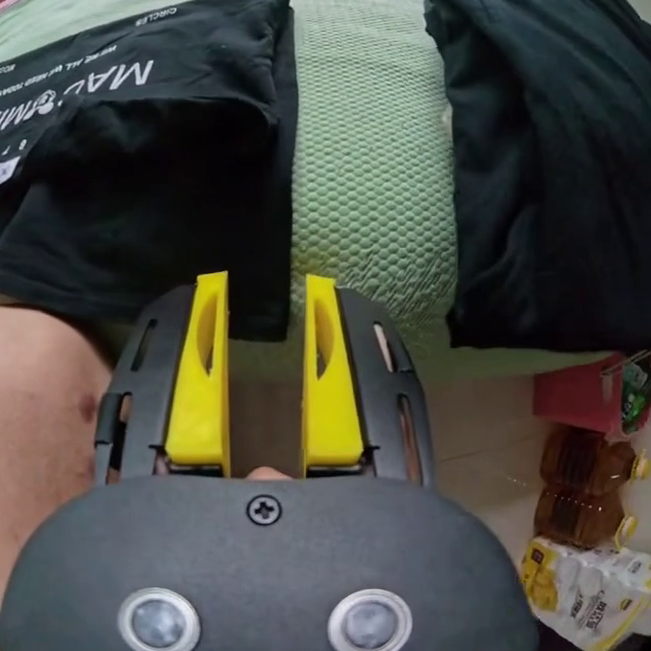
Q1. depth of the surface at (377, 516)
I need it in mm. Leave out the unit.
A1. 50

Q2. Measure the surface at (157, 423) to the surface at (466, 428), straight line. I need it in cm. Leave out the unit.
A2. 85.3

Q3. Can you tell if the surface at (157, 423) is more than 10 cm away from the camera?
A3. no

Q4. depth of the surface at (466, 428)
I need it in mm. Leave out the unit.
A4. 749

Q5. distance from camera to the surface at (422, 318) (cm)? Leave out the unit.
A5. 21.6

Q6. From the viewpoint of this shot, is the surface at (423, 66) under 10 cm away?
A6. no

